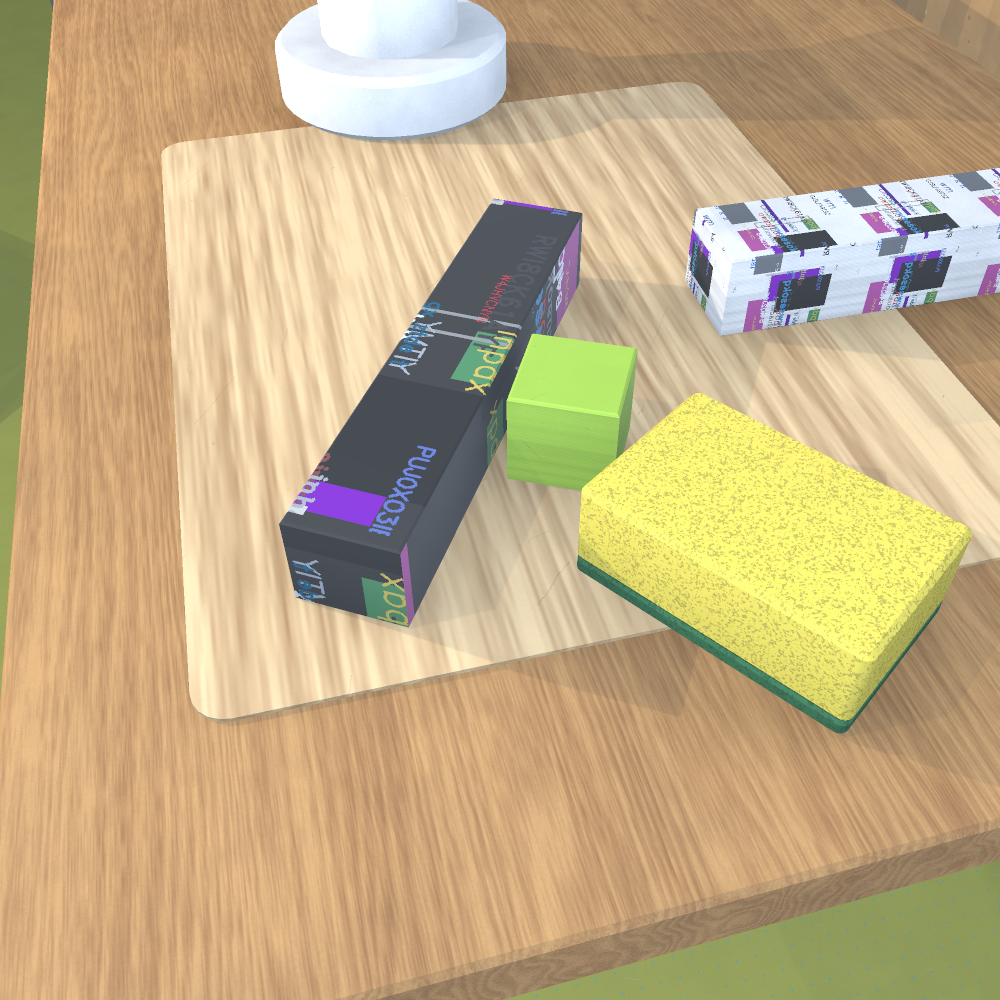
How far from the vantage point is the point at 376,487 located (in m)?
0.341

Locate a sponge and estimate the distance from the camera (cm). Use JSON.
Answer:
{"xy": [769, 555], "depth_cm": 31.7}

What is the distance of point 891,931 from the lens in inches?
38.34

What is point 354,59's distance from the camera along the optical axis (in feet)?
1.895

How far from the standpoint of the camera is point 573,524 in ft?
1.248

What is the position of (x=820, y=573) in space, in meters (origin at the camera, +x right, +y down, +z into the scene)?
(0.094, 0.022, 0.312)

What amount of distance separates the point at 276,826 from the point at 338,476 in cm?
11.0

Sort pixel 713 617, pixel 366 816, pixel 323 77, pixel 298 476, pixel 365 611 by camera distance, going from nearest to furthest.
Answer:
pixel 366 816, pixel 713 617, pixel 365 611, pixel 298 476, pixel 323 77

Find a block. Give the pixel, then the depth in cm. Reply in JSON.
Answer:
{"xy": [568, 410], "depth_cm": 36.5}

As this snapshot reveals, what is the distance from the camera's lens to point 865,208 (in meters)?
0.458

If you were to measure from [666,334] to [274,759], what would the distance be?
24.8 cm

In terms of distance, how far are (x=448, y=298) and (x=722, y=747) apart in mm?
200

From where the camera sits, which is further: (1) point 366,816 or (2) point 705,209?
(2) point 705,209

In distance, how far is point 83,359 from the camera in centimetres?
45.3

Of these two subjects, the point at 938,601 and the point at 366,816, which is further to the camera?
the point at 938,601

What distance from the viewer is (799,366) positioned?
0.443 m

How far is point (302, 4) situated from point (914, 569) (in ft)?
1.994

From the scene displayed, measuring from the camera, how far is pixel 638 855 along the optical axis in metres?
0.294

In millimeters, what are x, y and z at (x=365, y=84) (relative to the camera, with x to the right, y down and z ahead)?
(-71, -219, 562)
